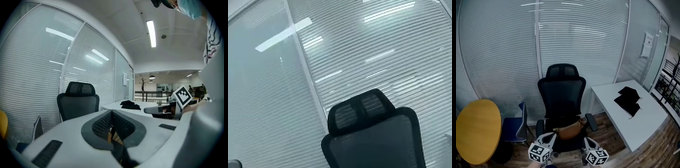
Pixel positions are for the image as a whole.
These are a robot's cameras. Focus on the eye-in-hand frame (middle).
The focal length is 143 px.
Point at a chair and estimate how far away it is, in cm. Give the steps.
Location: (378, 140)
Edges: (327, 125), (421, 143)
Span in pixels = √((421 - 327)² + (143 - 125)²) = 96 px
Real span ≈ 47.7 cm
Depth = focal length × real span / span in pixels = 143 × 47.7 / 96 = 71.1 cm
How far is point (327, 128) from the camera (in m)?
0.883
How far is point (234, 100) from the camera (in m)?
1.041
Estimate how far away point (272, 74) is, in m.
0.984
